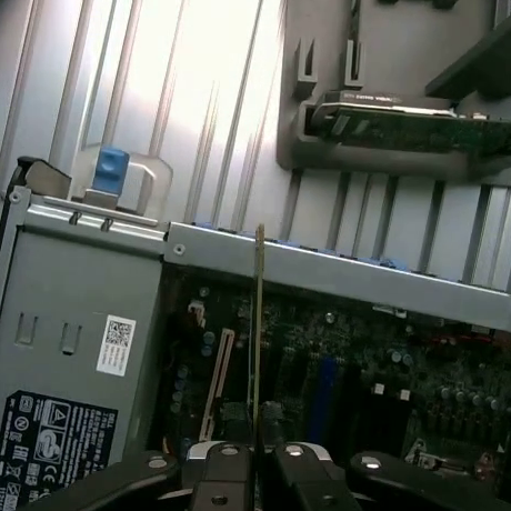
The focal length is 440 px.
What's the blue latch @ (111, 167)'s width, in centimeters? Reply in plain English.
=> The blue latch @ (111, 167) has a width of 1.4cm.
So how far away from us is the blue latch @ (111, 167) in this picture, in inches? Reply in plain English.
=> The z-distance from the camera to the blue latch @ (111, 167) is 7.8in.
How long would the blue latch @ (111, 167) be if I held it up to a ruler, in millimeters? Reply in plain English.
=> Physically, the blue latch @ (111, 167) is about 21mm in length.
